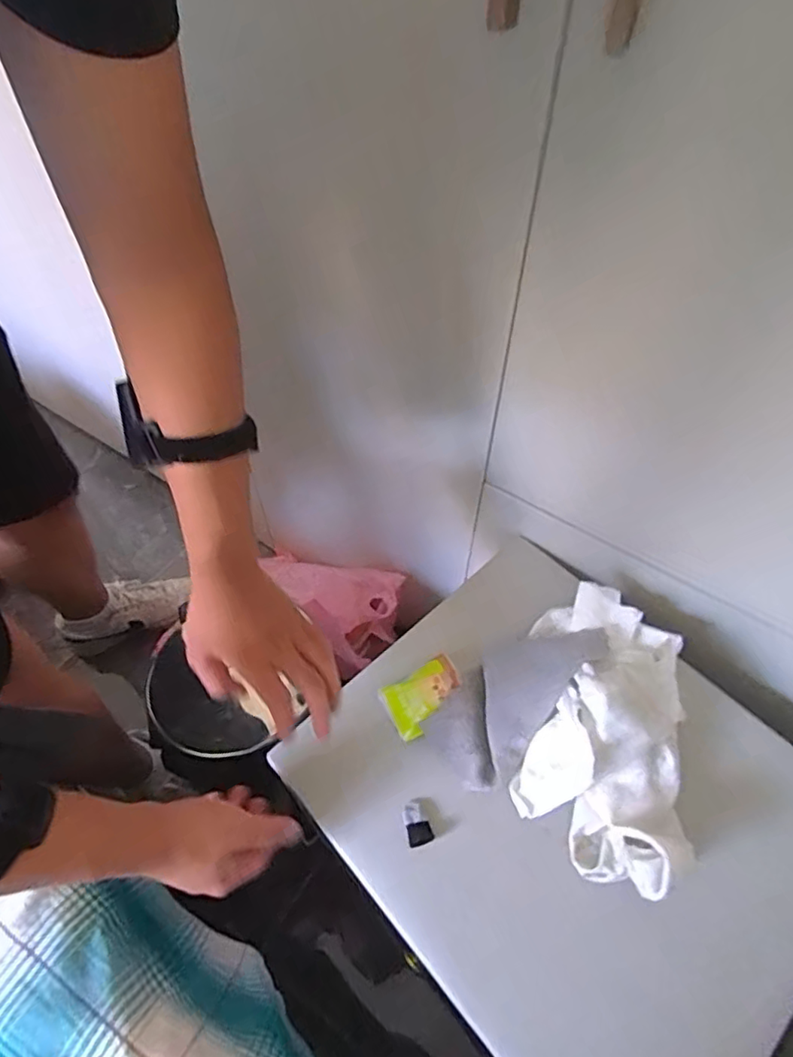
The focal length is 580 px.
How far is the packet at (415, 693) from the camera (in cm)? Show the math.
Edges: (390, 717), (458, 677)
Actual span ≈ 7.2 cm
Span in pixels = √((458 - 390)² + (717 - 677)²) = 79 px
Depth = focal length · actual span / span in pixels = 580 · 7.2 / 79 = 52.9 cm
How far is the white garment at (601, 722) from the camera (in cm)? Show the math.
Edges: (588, 582), (605, 883)
Actual span ≈ 25.2 cm
Span in pixels = √((605 - 588)² + (883 - 582)²) = 301 px
Depth = focal length · actual span / span in pixels = 580 · 25.2 / 301 = 48.6 cm
